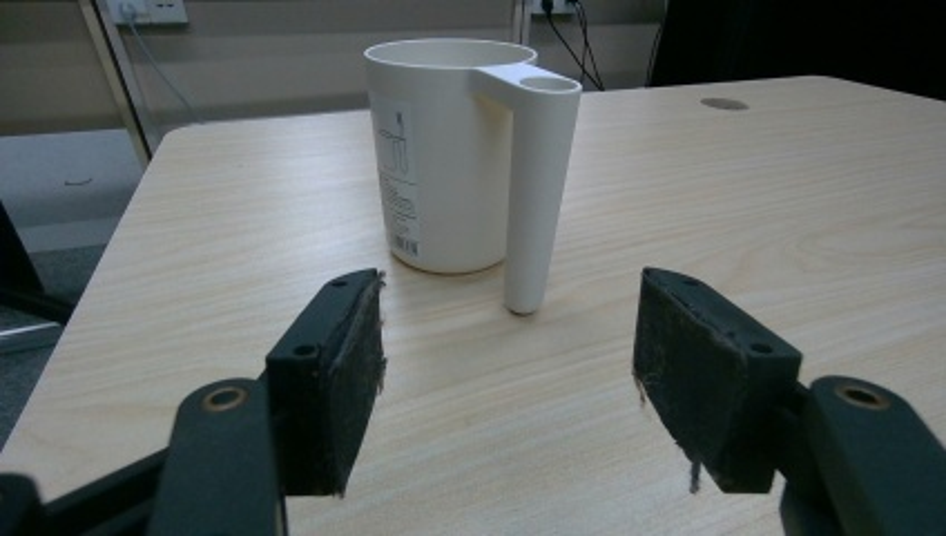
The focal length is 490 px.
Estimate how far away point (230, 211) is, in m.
0.296
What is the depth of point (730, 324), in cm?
7.7
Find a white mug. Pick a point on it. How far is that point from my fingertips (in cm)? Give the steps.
Where the fingertips would meet: at (514, 300), depth ≈ 11.4 cm
White mug: at (474, 112), depth ≈ 19.2 cm
Forward = object depth - fingertip depth = 19.2 - 11.4 = 7.8 cm
Right of the fingertips ≈ -0.9 cm
Down from the fingertips ≈ -6.9 cm
Distance = √(forward² + right² + down²) = √(7.8² + (-0.9)² + (-6.9)²) = 10.5 cm
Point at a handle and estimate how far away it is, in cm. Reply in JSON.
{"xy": [529, 90], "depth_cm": 15.8}
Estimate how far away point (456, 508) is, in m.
0.142
